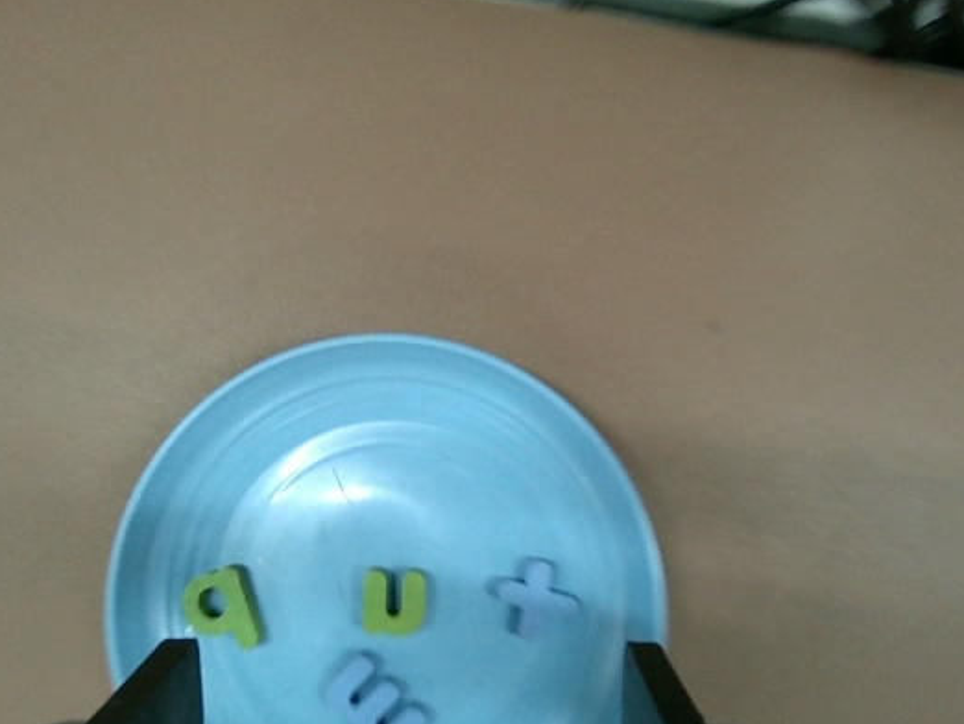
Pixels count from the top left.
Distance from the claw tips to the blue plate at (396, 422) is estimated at 0.13 m.
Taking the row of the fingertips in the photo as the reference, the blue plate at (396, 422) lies above it.
